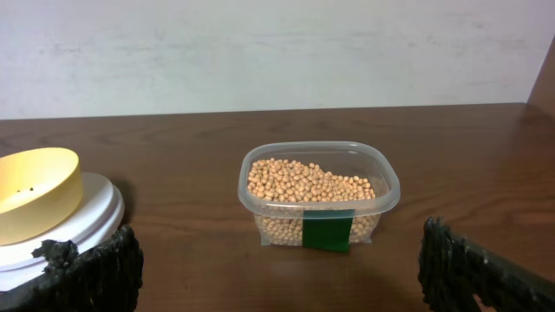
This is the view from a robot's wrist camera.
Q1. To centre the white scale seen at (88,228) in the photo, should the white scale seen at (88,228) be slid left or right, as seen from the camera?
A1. Right.

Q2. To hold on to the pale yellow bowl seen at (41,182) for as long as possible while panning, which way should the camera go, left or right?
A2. Left.

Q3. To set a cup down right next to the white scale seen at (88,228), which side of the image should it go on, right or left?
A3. Left.

